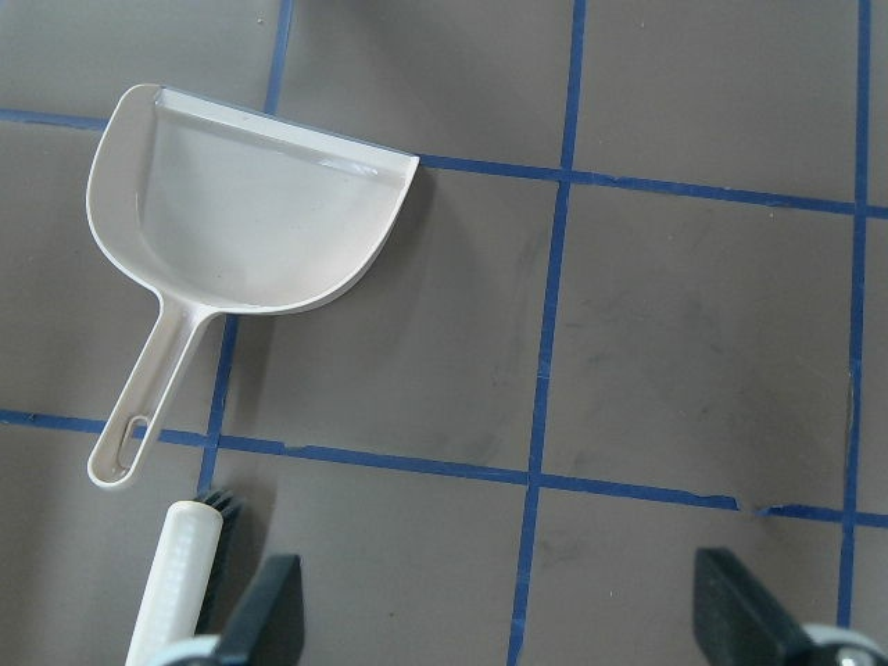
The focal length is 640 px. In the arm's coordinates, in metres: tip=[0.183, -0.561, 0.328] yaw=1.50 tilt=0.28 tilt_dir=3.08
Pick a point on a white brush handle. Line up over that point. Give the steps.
White brush handle: pixel (192, 526)
Spot straight below the gripper: (467, 489)
Offset right in the image ≈ -0.184 m
Offset up in the image ≈ -0.017 m
Image right, in the arm's axes = (cos(yaw), sin(yaw)) = (cos(1.50), sin(1.50)) = (0.071, 0.997)
Image up, in the arm's axes = (-sin(yaw), cos(yaw)) = (-0.997, 0.071)
Move = offset right · image right + offset up · image up = -0.184 · (0.071, 0.997) + (-0.017) · (-0.997, 0.071) = (0.004, -0.185) m
Goal = tip + move = (0.183, -0.561) + (0.004, -0.185) = (0.187, -0.746) m
Length of the move = √(0.004² + (-0.185)²) = 0.185 m
Lined up before moving (within 0.02 m)? 0.185 ≥ 0.02, so no
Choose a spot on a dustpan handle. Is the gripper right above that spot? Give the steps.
Dustpan handle: pixel (115, 464)
Spot straight below the gripper: (467, 489)
Offset right in the image ≈ -0.241 m
Offset up in the image ≈ 0.024 m
Image right, in the arm's axes = (cos(yaw), sin(yaw)) = (cos(1.50), sin(1.50)) = (0.071, 0.997)
Image up, in the arm's axes = (-sin(yaw), cos(yaw)) = (-0.997, 0.071)
Move = offset right · image right + offset up · image up = -0.241 · (0.071, 0.997) + 0.024 · (-0.997, 0.071) = (-0.041, -0.239) m
Goal = tip + move = (0.183, -0.561) + (-0.041, -0.239) = (0.142, -0.800) m
Length of the move = √((-0.041)² + (-0.239)²) = 0.242 m
Lined up (within 0.02 m)? 0.242 ≥ 0.02, so no
